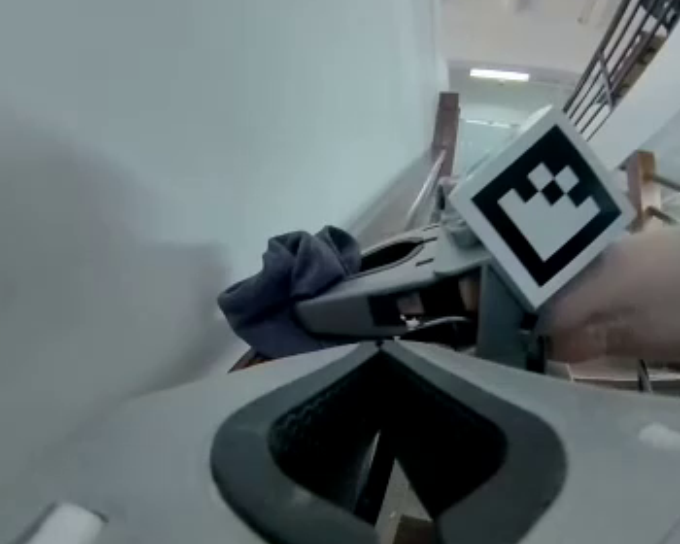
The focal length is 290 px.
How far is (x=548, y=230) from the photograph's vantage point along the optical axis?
11.1 cm

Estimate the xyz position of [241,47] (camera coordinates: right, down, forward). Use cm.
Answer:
(-8.0, -16.2, 17.6)

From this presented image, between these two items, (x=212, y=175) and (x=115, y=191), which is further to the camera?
(x=212, y=175)

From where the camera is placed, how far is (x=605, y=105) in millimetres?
1676

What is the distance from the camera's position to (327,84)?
309 millimetres

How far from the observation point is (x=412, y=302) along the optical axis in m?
0.173

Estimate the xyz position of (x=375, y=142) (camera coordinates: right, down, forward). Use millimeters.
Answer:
(68, -258, 545)

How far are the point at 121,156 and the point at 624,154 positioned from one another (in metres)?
2.391

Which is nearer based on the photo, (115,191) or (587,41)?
(115,191)

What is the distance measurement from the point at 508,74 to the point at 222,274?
18.592ft

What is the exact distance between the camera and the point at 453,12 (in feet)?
11.289

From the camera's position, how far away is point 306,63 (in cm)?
25.6

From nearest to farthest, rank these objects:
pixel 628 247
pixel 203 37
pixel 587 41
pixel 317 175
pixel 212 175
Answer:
pixel 628 247
pixel 203 37
pixel 212 175
pixel 317 175
pixel 587 41

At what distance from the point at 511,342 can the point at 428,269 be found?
0.202 ft

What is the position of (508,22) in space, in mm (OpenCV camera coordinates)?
(2659, -3956, 3121)

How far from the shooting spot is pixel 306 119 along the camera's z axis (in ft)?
0.955

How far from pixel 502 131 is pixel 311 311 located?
6.605 m

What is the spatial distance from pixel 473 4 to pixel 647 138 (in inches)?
170.89

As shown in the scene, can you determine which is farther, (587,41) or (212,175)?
(587,41)

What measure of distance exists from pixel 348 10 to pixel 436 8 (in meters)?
1.086

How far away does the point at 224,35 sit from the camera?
0.158m

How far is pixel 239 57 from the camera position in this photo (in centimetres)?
17.9

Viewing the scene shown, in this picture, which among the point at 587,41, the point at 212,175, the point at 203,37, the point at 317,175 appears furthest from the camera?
the point at 587,41
